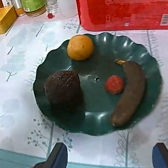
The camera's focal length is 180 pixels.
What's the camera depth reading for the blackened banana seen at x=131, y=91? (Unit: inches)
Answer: 11.6
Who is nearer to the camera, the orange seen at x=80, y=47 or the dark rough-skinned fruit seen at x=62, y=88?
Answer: dark rough-skinned fruit
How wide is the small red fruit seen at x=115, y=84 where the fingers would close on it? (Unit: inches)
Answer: 1.3
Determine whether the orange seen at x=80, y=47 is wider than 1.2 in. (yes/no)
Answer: Yes.
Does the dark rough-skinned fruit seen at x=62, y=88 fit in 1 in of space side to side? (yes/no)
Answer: No.
